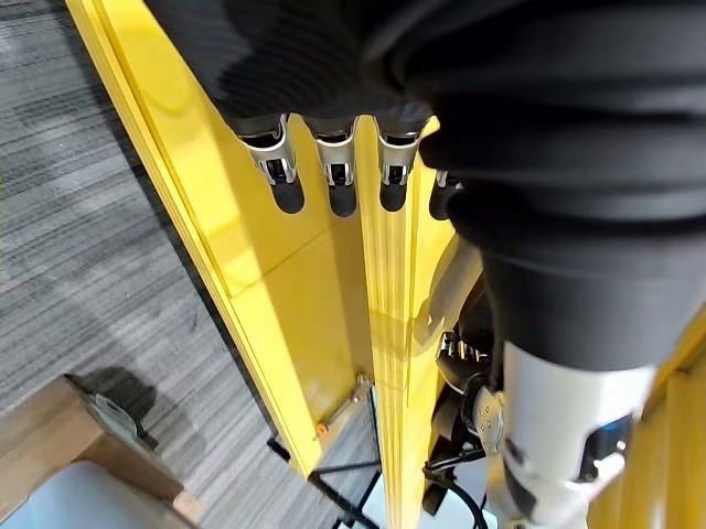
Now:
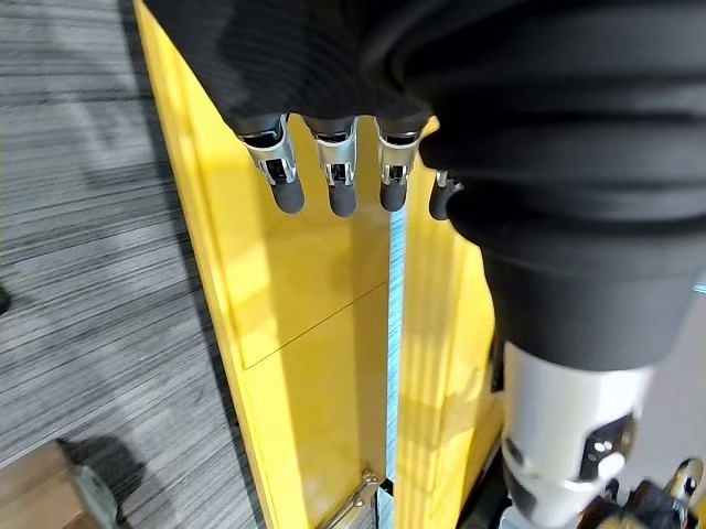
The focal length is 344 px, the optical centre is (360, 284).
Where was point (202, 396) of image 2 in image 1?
[196, 324]
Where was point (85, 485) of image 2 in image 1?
[101, 410]
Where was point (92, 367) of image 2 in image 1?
[81, 307]
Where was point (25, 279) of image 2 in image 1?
out of view
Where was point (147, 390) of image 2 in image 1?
[140, 324]
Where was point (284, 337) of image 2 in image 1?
[265, 266]
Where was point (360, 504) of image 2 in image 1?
[356, 400]
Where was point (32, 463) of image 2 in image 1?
[46, 398]
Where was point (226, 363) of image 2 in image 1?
[212, 293]
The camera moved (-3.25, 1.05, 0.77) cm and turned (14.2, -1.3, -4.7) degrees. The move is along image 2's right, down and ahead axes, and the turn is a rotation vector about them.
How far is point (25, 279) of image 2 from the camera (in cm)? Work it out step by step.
Match in image 1: out of view, so can't triangulate
Depth: about 51.8 cm
